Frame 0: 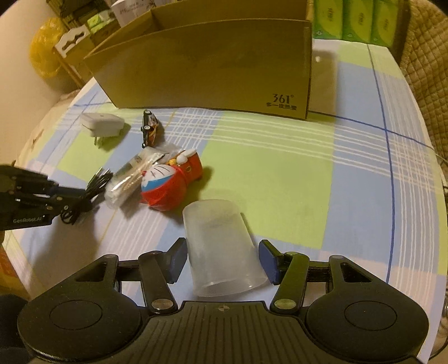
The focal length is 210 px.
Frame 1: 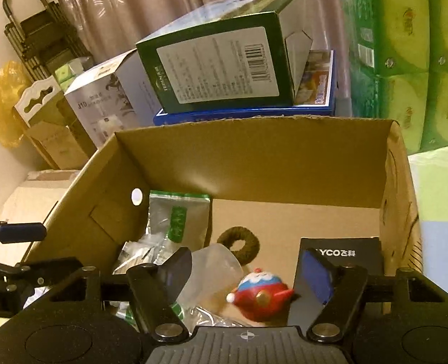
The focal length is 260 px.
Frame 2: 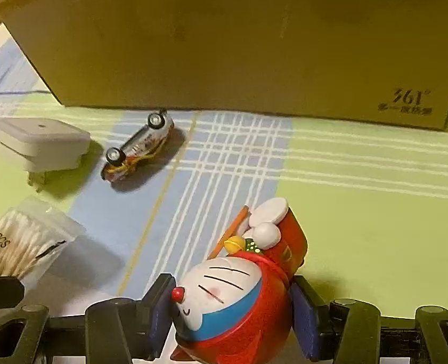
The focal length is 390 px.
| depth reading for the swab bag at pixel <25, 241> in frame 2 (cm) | 21 |
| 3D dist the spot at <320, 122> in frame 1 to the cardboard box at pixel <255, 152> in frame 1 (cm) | 8 |
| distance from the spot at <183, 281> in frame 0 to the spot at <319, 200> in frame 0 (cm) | 15 |
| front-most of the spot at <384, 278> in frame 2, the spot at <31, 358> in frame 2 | spot at <31, 358> in frame 2 |
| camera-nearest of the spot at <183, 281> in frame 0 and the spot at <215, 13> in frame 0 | spot at <183, 281> in frame 0 |
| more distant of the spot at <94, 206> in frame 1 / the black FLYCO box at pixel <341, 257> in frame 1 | spot at <94, 206> in frame 1 |
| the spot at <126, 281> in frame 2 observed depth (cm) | 24 |
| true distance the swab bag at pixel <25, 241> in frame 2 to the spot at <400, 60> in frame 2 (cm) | 24 |
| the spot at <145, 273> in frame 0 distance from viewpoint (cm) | 8 |
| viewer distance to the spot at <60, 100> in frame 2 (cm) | 35 |
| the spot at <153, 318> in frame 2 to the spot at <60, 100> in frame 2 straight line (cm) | 30 |
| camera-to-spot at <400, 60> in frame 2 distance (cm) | 21 |
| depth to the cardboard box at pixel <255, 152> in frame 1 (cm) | 28 |
